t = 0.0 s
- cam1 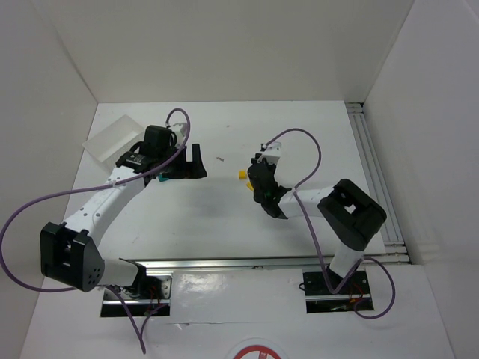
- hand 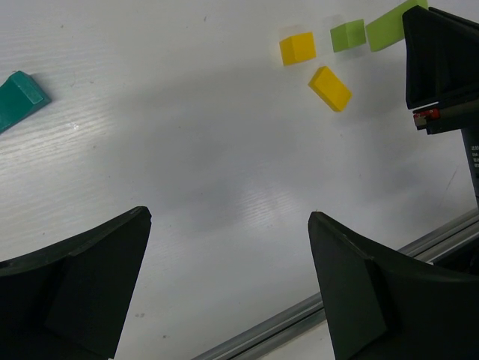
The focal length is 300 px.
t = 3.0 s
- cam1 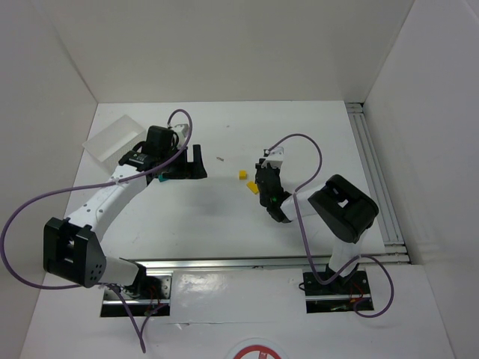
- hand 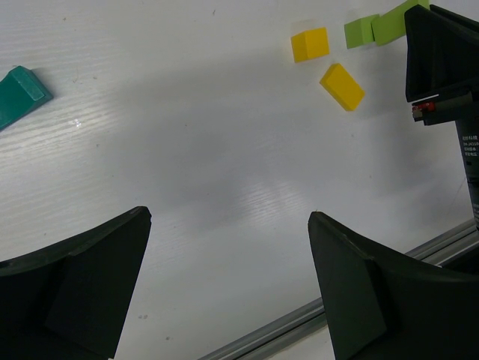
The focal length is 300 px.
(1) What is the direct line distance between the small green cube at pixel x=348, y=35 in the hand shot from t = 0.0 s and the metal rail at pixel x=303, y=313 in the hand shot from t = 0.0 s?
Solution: Measured in 3D, the distance from the small green cube at pixel x=348, y=35 in the hand shot from t = 0.0 s to the metal rail at pixel x=303, y=313 in the hand shot from t = 0.0 s is 0.342 m.
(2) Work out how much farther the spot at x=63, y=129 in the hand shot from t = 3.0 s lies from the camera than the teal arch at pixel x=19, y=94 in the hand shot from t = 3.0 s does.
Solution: Taking the teal arch at pixel x=19, y=94 in the hand shot from t = 3.0 s as the reference, the spot at x=63, y=129 in the hand shot from t = 3.0 s is farther away by 0.032 m.
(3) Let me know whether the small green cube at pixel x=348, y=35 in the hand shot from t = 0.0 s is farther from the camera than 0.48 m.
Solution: No
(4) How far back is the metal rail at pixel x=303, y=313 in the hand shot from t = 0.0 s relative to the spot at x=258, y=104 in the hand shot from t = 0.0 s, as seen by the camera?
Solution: Behind the spot at x=258, y=104 in the hand shot from t = 0.0 s, at a greater camera distance, sits the metal rail at pixel x=303, y=313 in the hand shot from t = 0.0 s, by 0.079 m.
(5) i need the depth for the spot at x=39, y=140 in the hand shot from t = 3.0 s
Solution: The estimated depth of the spot at x=39, y=140 in the hand shot from t = 3.0 s from the camera is 0.237 m.
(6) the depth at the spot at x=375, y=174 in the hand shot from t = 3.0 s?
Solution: The spot at x=375, y=174 in the hand shot from t = 3.0 s has a depth from the camera of 0.373 m.
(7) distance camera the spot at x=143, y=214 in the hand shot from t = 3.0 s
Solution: The camera is separated from the spot at x=143, y=214 in the hand shot from t = 3.0 s by 0.143 m.
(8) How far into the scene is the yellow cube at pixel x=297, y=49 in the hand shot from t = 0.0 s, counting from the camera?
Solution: The yellow cube at pixel x=297, y=49 in the hand shot from t = 0.0 s sits 0.291 m from the camera.
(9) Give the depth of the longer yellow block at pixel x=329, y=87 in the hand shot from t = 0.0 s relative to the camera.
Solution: The z-distance from the camera to the longer yellow block at pixel x=329, y=87 in the hand shot from t = 0.0 s is 0.329 m.
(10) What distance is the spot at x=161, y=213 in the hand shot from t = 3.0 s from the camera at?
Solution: From the lens, the spot at x=161, y=213 in the hand shot from t = 3.0 s is about 0.285 m away.
